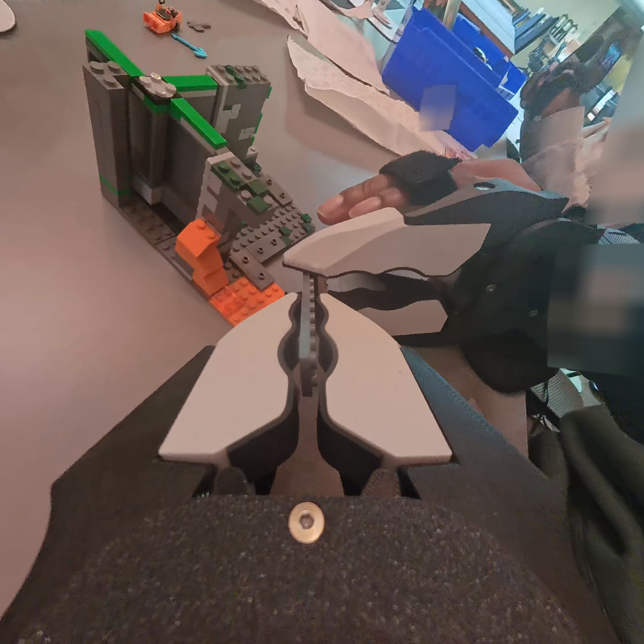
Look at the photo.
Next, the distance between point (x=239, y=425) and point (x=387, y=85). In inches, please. 29.7 in
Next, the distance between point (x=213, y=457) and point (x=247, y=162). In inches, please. 10.1 in
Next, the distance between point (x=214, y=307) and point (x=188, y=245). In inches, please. 1.6 in
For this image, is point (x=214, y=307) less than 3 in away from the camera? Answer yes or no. No
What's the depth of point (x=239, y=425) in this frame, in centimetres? 6.9 cm
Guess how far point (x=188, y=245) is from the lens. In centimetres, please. 16.4 cm
